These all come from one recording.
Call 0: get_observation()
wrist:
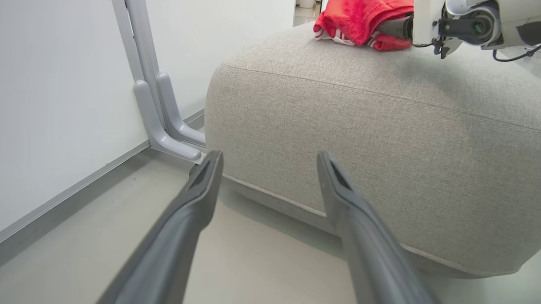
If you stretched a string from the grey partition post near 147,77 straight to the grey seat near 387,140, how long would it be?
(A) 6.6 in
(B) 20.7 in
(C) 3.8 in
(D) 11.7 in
B

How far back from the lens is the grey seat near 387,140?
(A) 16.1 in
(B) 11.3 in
B

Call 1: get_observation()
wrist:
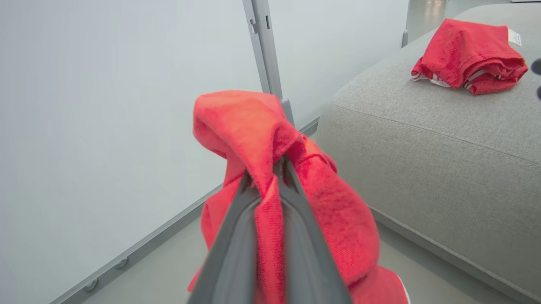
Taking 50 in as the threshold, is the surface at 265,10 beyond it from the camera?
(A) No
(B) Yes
A

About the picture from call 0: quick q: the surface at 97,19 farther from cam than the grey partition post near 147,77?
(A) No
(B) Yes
A

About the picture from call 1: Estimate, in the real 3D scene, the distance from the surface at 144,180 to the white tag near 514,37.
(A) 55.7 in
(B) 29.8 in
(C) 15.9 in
B

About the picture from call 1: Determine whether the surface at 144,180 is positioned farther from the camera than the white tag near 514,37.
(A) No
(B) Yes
B

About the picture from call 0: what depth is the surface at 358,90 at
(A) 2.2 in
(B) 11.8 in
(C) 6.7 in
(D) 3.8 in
B

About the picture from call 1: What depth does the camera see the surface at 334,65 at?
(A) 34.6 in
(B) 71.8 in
A

